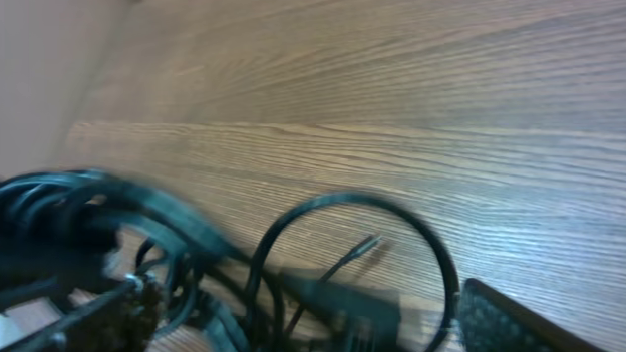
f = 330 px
<question>How far off is the surface at <68, 101> from whoever took this picture?
A) 32.9 inches B) 10.9 inches C) 18.9 inches D) 57.2 inches</question>
<answer>A</answer>
<question>What distance separates the surface at <58, 85> from the surface at <573, 201>?
A) 21.6 inches B) 41.3 inches C) 79.0 inches D) 151.4 inches</question>
<answer>B</answer>
<question>Tell me the distance between the surface at <317, 156> and the surface at <349, 183>.
A) 2.3 inches B) 1.5 inches</question>
<answer>A</answer>
<question>Given the surface at <349, 183> and the surface at <242, 16>, return the one closer to the camera.
A) the surface at <349, 183> B) the surface at <242, 16></question>
<answer>A</answer>
<question>Under 15 inches from the camera, the surface at <58, 85>?
A) Yes B) No</question>
<answer>B</answer>
